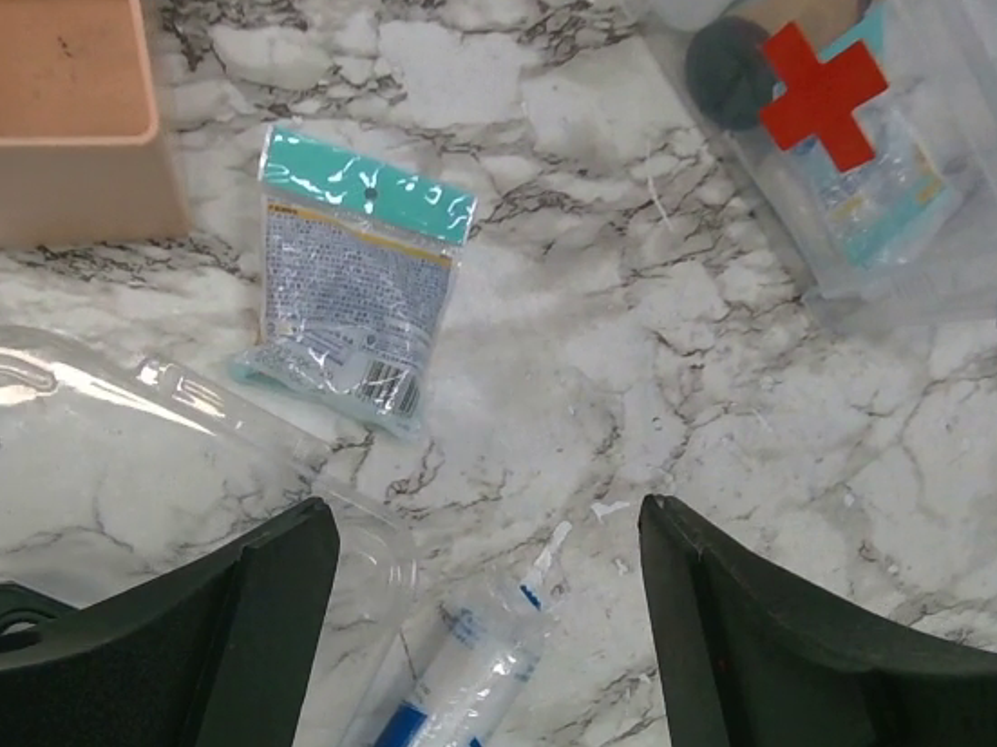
Q1. Nudging the teal-topped packet near (366, 234) sideways with fingers on its left side in the camera's view: away from the gripper or toward the gripper?
A1. toward the gripper

Q2. Which way, leftward or rightward in the camera's view, must the teal header be slid to knock into the red cross?
A2. rightward

Q3. After giving the photo a quarter turn to the left, is the gripper below or above the teal header?
A3. above

Q4. Splitting the picture with one vertical line so the red cross and the teal-topped packet near (366, 234) land on different sides, which side gets the red cross: right or left?
A4. right

Q5. Cropping in from just one edge, from which edge, top or bottom, would the red cross survive longer than the teal-topped packet near (366, 234)?
A5. bottom

Q6. Treating the image as a 2D array with row 0 at the bottom, is the red cross in a higher-numbered row than the teal-topped packet near (366, 234)?
A6. yes

